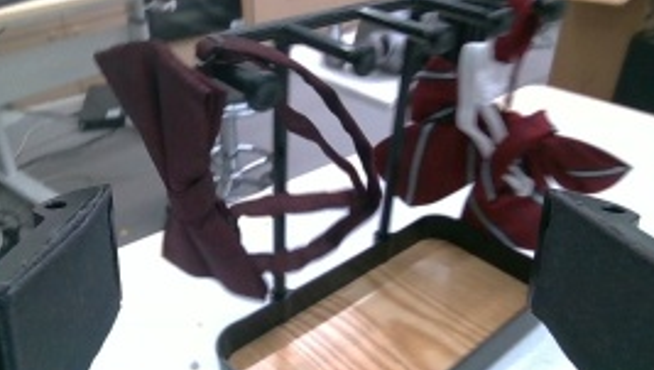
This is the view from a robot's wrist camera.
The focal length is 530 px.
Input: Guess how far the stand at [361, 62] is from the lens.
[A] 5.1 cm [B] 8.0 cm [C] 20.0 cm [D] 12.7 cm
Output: [C] 20.0 cm
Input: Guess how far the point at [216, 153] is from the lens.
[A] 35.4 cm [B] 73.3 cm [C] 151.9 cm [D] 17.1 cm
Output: [C] 151.9 cm
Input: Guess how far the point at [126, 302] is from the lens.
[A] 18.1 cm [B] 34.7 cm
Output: [B] 34.7 cm
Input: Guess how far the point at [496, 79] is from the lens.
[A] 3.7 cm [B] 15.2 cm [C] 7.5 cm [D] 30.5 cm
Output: [D] 30.5 cm
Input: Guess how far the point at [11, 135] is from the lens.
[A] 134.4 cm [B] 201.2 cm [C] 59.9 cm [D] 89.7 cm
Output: [B] 201.2 cm
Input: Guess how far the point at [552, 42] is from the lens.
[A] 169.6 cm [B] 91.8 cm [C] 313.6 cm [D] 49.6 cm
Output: [C] 313.6 cm
